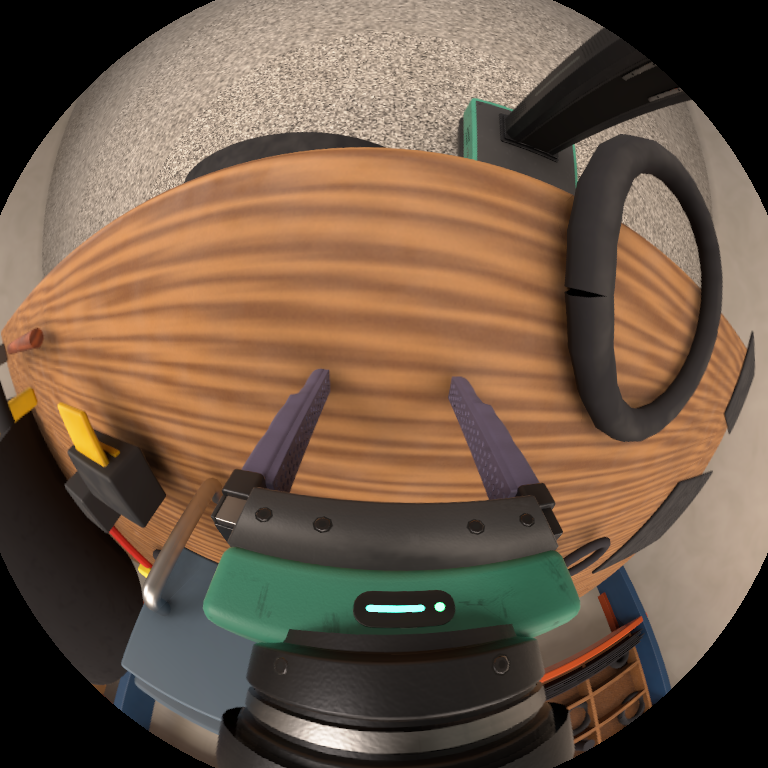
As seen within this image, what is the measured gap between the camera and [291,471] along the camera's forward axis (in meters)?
0.091

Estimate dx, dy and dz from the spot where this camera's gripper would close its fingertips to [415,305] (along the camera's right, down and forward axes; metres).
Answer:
(0.015, -0.049, -0.015)

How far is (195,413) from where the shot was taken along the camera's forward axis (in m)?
0.191

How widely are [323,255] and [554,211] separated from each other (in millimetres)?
163

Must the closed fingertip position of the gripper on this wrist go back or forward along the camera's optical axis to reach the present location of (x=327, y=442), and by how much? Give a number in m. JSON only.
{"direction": "forward", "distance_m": 0.031}

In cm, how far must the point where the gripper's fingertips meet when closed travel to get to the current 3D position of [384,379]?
0.8

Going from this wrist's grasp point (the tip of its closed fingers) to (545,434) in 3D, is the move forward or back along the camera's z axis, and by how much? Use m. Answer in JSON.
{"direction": "forward", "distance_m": 0.029}

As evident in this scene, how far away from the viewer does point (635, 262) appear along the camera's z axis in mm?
124

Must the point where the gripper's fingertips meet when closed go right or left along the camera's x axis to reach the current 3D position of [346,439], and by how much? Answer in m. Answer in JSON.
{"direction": "left", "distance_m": 0.034}

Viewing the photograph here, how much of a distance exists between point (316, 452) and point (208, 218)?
206 mm

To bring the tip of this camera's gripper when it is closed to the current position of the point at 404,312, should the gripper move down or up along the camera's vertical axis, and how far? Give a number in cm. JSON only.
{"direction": "up", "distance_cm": 4.5}

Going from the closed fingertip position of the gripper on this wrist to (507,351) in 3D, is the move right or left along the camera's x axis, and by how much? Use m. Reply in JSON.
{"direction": "right", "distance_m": 0.084}

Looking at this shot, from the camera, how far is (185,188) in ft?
0.353

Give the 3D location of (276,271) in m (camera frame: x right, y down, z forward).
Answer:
(-0.070, -0.073, 0.143)

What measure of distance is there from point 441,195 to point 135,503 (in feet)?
1.268

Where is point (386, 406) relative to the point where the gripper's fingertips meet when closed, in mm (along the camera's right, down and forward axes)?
(-3, 16, 16)

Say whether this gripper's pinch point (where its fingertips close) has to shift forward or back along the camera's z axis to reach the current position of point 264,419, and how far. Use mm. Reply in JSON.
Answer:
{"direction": "forward", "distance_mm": 23}

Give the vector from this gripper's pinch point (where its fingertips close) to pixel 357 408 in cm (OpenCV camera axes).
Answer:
(-2.4, 1.8, 1.7)

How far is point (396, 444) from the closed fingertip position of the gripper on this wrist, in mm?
58

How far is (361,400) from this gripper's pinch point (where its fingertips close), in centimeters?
2.8
